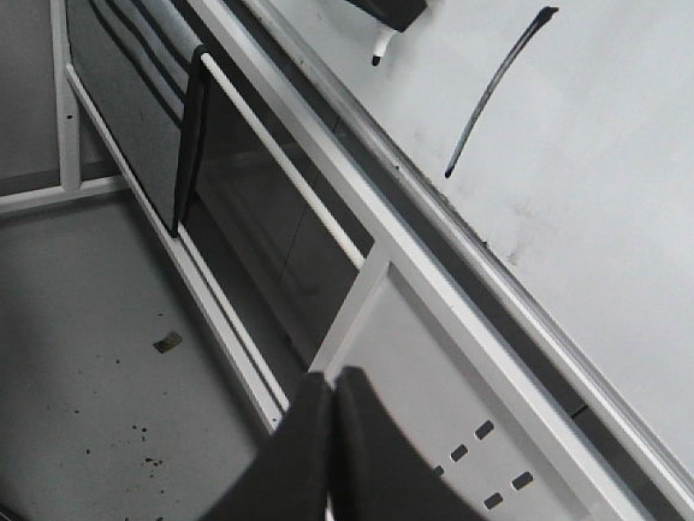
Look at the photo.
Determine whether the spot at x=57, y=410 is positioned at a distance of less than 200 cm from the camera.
Yes
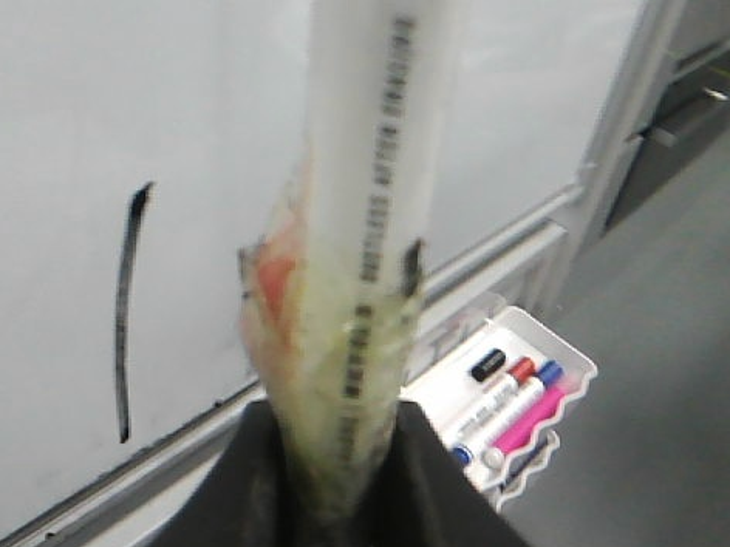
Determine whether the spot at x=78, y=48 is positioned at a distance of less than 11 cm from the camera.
No
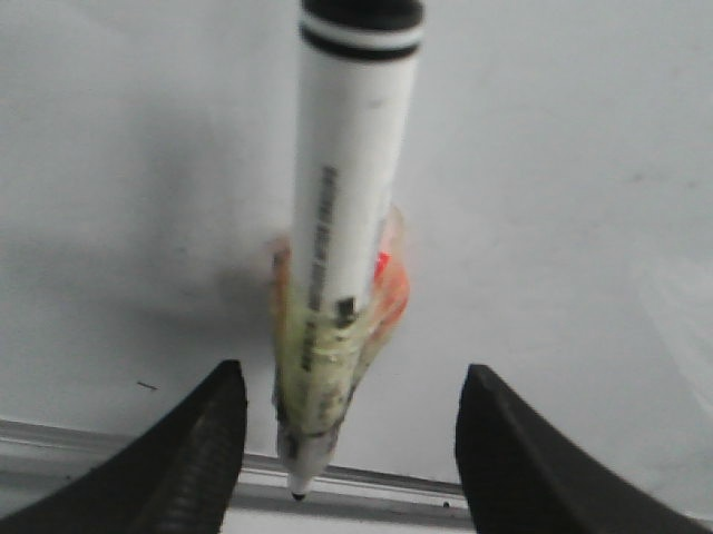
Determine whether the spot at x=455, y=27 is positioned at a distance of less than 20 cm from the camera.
Yes
